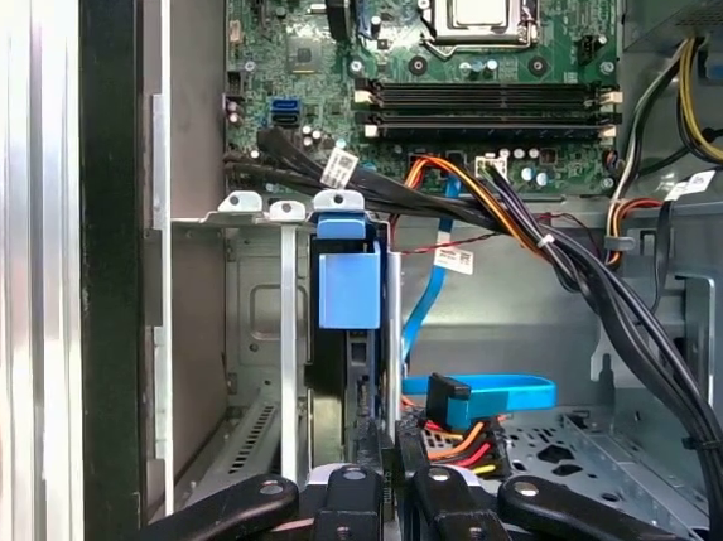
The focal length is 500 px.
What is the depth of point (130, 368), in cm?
15.9
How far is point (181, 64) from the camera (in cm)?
24.2
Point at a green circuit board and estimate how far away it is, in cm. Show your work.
Pixel: (283, 49)
Edge pixels: (227, 57), (616, 57)
Apparent size = 616 − 227 = 389 px
Real size ≈ 24.4 cm
Depth = focal length × real size / apparent size = 500 × 24.4 / 389 = 31.4 cm
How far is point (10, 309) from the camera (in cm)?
33.7
